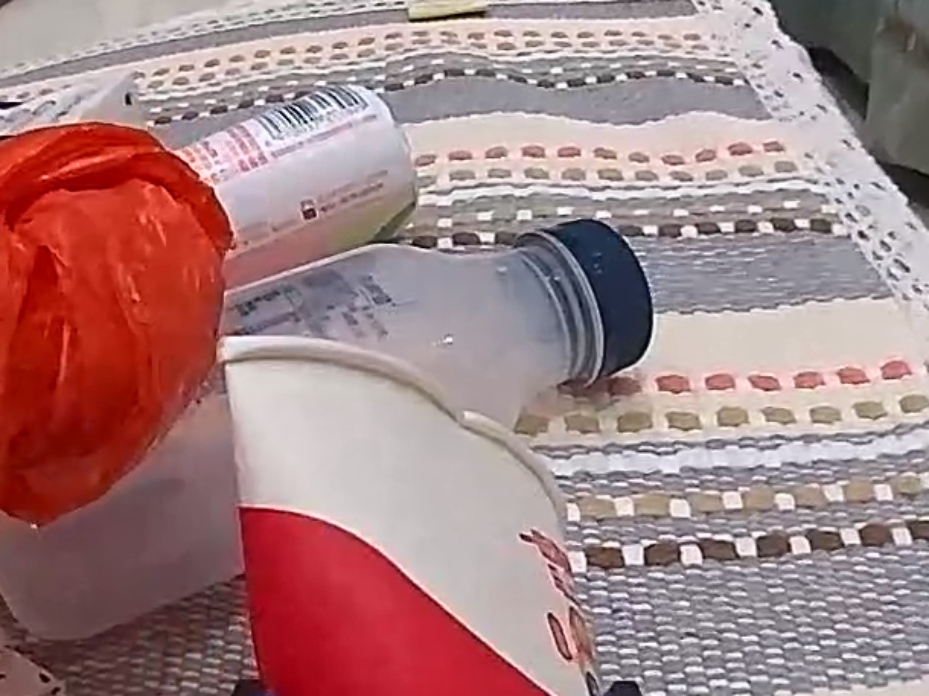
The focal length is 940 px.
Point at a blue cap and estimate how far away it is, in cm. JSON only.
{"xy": [602, 256], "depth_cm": 21.4}
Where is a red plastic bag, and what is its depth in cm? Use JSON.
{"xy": [19, 325], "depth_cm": 11.8}
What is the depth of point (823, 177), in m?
0.306
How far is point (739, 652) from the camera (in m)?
0.184
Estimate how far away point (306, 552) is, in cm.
12.3
